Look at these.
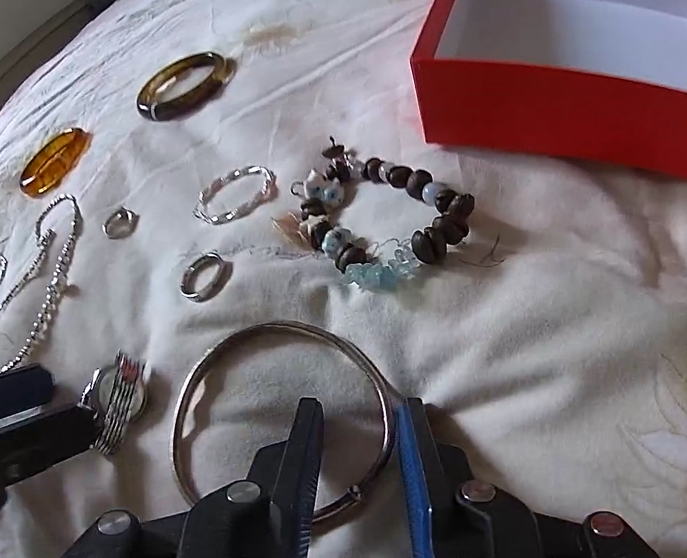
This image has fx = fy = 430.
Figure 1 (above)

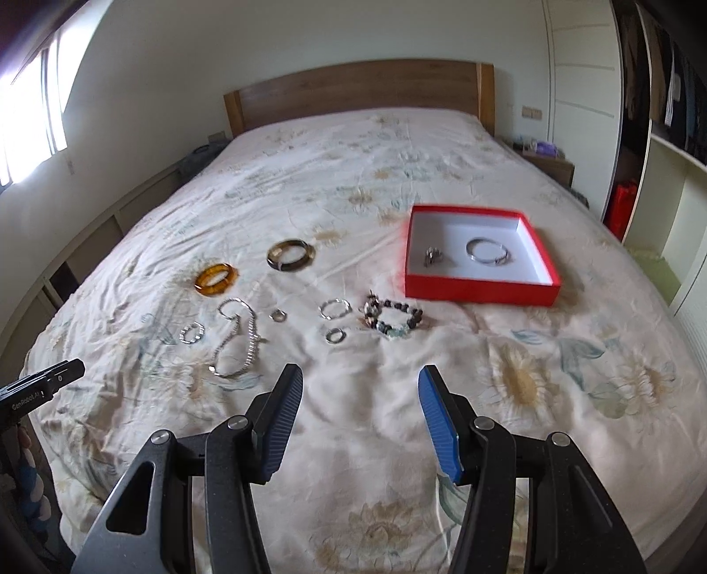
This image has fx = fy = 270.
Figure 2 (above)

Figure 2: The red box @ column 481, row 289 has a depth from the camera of 29.9 cm.
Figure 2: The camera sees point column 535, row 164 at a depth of 126.9 cm.
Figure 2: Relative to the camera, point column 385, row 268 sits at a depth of 38.7 cm.
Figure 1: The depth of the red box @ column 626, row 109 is 11.0 cm.
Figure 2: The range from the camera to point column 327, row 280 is 38.9 cm.
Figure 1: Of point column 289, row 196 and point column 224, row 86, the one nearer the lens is point column 289, row 196.
